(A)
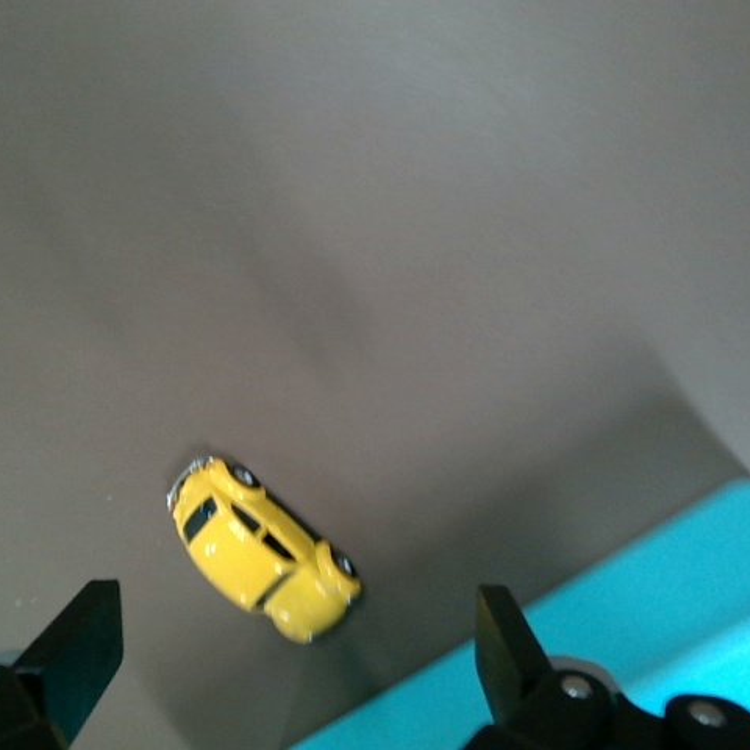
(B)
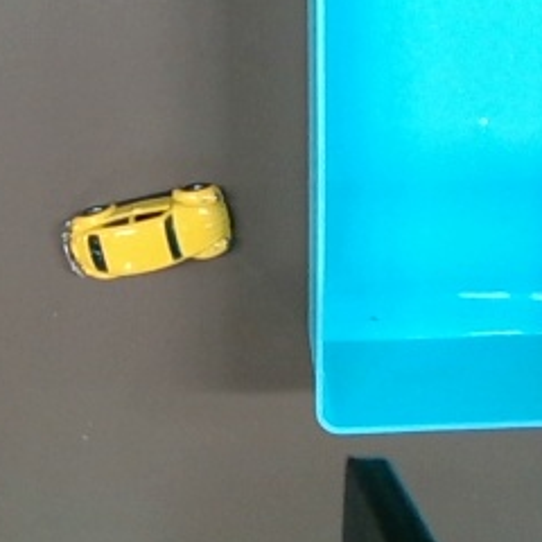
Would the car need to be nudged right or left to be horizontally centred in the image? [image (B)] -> right
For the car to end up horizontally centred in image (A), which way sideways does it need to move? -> right
